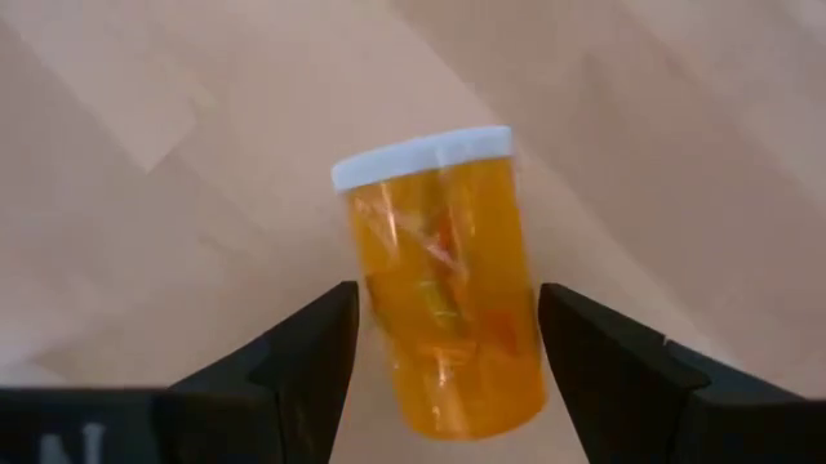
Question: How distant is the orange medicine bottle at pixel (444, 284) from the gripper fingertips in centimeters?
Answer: Roughly 2.1 cm.

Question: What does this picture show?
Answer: It shows a translucent orange container with a white top between two dark gripper fingers, over a pale wood-like surface.

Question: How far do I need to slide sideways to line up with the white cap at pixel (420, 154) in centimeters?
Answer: About 0.9 cm left.

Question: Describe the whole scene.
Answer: Two dark gripper fingers reach in from the bottom of the view, on either side of a shiny orange container with a white top. Behind it is a pale, wood-like surface with diagonal bands in slightly different shades. The picture is somewhat blurry, and no other objects stand out.

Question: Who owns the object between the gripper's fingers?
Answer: Can't tell from the photo.

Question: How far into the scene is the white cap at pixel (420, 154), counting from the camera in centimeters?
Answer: The camera is 8.9 cm from the white cap at pixel (420, 154).

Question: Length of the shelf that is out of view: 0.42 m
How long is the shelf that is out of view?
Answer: The shelf is 0.42 m long.

